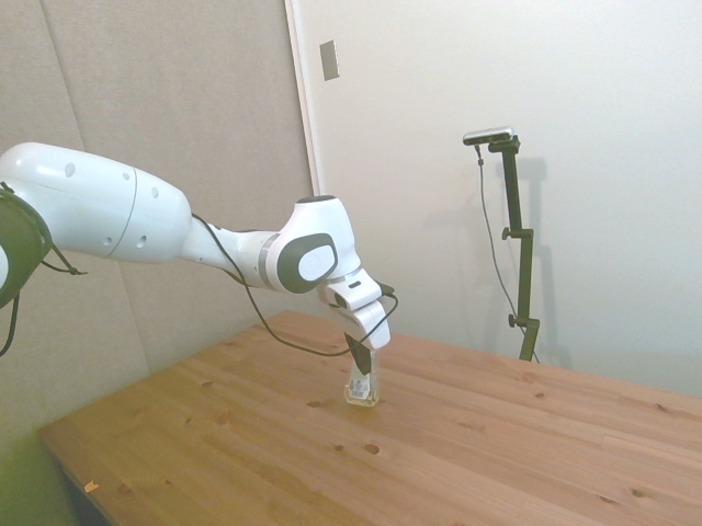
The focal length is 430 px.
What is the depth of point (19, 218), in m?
0.369
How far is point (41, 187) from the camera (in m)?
0.408
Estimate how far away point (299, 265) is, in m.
0.628
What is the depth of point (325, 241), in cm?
65.4
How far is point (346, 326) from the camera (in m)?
0.769
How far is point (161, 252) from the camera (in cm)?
50.1
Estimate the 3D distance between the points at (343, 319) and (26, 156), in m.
0.504
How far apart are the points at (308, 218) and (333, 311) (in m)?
0.209
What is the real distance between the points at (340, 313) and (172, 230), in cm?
35.6
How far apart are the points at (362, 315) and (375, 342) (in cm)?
5.1
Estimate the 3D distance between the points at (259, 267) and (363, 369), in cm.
29.5
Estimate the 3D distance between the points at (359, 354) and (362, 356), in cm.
0.9
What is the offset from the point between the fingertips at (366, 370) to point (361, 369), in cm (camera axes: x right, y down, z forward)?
-1.1, -0.5, -1.1
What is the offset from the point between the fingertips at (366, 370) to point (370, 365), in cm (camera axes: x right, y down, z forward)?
0.6, -1.3, -1.0
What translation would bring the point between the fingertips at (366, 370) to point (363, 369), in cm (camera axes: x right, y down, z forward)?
-0.7, -0.6, -1.6
